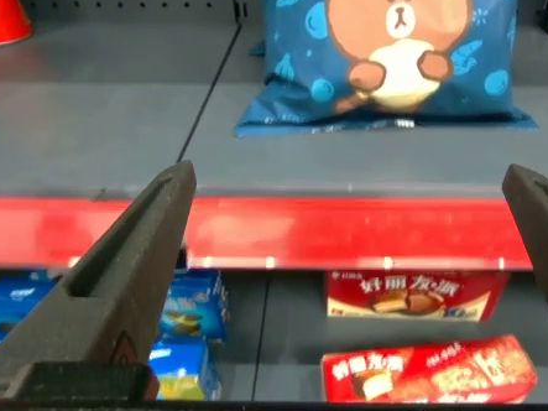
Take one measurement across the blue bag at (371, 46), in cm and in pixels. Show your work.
Physical size ≈ 17.2 cm
Endpoints: (265, 50), (512, 42)
Apparent size = √((512 - 265)² + (50 - 42)²) = 247 px
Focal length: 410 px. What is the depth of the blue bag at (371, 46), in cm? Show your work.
Depth = focal length · physical size / apparent size = 410 · 17.2 / 247 = 28.6 cm
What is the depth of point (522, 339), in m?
0.605
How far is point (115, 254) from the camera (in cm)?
8.5
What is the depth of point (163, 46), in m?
0.410
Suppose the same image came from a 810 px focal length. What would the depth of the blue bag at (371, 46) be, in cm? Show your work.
Depth = focal length · physical size / apparent size = 810 · 17.2 / 247 = 56.4 cm
